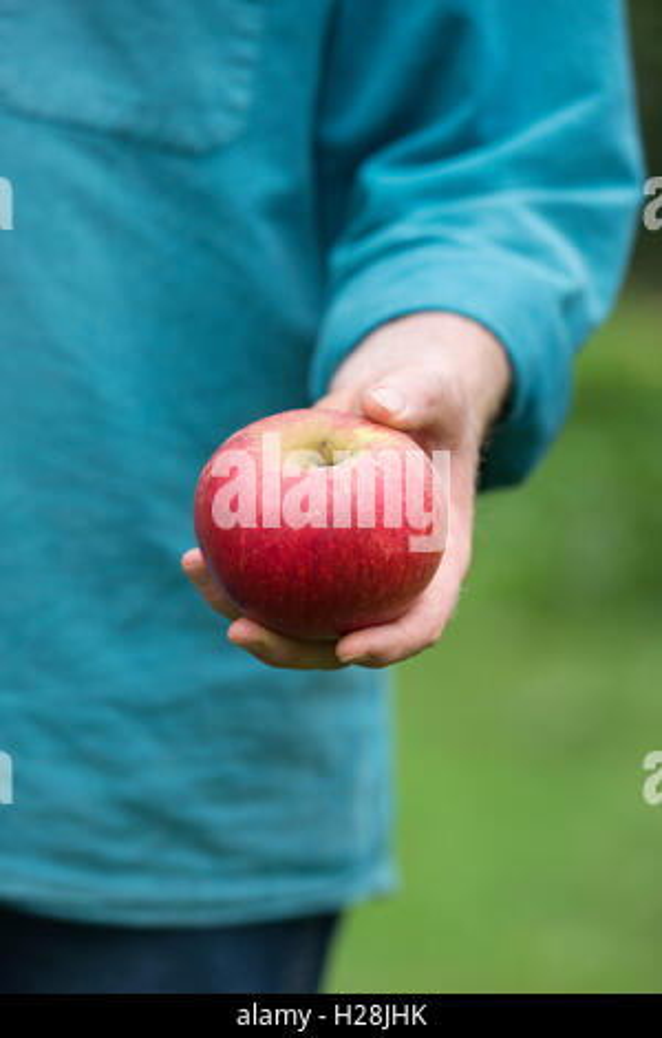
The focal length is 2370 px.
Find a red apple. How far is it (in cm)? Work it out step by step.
Pixel: (318, 522)
Opposite edges: (195, 504), (440, 537)
Span in pixels = sqrt((440 - 195)^2 + (537 - 504)^2) = 247 px
Physical span: about 8.3 cm
Distance = focal length * physical span / span in pixels = 2370 * 8.3 / 247 = 79.6 cm
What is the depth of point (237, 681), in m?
0.99
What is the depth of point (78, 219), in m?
0.95
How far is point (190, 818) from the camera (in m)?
0.99
